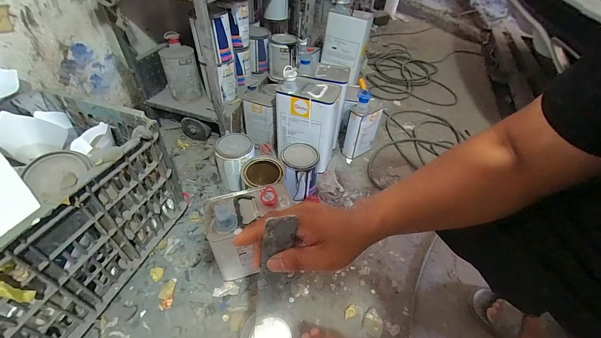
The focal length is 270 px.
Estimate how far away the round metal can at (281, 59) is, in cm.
96.2
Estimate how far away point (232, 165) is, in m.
0.715
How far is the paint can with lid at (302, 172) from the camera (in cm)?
75.1
